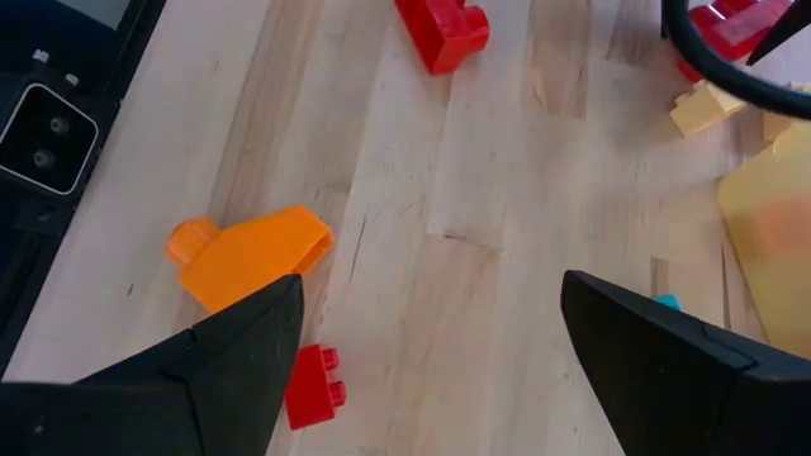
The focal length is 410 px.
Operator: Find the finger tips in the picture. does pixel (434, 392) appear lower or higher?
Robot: lower
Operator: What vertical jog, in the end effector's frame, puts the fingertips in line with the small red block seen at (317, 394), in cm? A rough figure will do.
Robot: 7 down
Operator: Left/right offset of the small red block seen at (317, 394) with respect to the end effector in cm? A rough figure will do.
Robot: 5 left
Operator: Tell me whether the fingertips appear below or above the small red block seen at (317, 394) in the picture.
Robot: above
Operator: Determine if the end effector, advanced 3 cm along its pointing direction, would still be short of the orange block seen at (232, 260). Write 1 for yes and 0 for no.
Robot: 1
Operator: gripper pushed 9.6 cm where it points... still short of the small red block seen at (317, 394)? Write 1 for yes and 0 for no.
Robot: 0
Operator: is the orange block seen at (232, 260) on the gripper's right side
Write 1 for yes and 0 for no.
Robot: 0
